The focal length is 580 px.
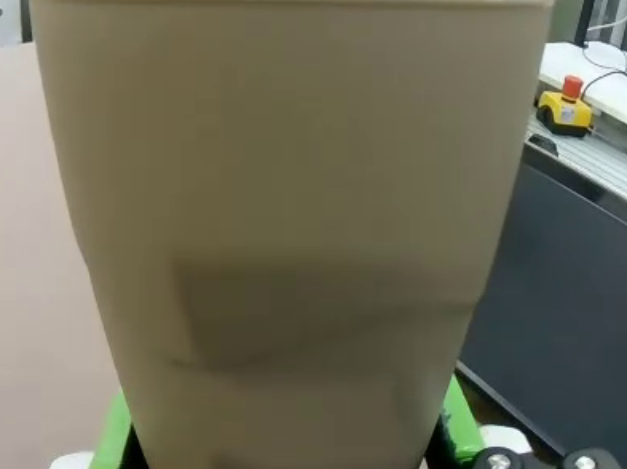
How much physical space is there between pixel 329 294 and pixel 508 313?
270 millimetres

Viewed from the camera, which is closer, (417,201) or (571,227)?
(417,201)

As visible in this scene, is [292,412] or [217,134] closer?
[217,134]

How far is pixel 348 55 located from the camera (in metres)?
0.051

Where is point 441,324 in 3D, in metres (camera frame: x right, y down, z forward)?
(0.017, 0.012, 0.077)

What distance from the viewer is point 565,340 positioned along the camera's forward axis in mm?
295

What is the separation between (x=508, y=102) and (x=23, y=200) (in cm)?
35.0

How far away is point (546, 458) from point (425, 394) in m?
0.181

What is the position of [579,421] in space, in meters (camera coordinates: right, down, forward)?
(0.127, 0.091, 0.247)

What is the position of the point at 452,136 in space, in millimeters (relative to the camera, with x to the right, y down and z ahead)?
(15, -10, 59)

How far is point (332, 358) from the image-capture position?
0.072 m

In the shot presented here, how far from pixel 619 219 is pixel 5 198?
0.453 meters

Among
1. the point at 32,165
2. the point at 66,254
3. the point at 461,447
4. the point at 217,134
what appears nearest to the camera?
the point at 217,134

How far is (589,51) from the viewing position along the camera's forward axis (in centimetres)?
127.1

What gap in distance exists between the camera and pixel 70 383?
9.16 inches

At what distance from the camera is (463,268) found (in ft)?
0.238

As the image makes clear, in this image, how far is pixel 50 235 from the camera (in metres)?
0.315

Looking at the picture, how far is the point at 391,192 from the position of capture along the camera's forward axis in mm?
60

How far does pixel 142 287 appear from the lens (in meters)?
0.069

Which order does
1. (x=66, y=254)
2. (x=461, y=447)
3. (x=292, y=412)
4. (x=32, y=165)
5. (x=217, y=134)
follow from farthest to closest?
(x=32, y=165)
(x=66, y=254)
(x=461, y=447)
(x=292, y=412)
(x=217, y=134)

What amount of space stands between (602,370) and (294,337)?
269mm
